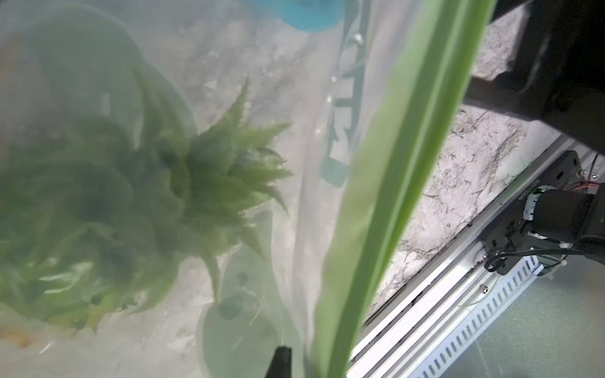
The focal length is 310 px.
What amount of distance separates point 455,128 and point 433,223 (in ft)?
0.364

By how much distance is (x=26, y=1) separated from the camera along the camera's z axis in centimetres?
23.1

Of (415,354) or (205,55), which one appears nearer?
(205,55)

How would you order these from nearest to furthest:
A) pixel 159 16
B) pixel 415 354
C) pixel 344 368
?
pixel 344 368 < pixel 159 16 < pixel 415 354

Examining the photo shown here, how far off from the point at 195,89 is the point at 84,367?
25.2cm

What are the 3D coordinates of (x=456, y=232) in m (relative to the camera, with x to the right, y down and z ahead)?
(0.197, 0.052, 0.404)

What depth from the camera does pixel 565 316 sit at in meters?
0.509

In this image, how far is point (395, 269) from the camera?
37.8 cm

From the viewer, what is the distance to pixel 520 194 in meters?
0.423

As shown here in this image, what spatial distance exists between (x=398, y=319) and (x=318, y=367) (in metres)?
0.342

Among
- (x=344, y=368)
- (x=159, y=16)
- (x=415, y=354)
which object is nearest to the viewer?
(x=344, y=368)

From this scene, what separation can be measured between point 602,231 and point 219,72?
16.53 inches

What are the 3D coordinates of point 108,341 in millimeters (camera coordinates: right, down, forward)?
(-176, 129, 283)

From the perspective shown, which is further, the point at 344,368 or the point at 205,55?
the point at 205,55

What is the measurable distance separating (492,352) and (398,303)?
0.192 m

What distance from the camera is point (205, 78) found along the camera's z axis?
0.278 meters

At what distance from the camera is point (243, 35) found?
284 mm

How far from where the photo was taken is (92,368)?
11.05 inches

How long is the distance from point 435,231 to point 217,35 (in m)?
0.320

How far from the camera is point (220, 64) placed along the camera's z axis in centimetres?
28.0

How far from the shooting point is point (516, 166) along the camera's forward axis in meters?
0.427

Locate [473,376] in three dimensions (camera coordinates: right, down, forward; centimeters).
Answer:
(24.0, 24.6, 44.6)
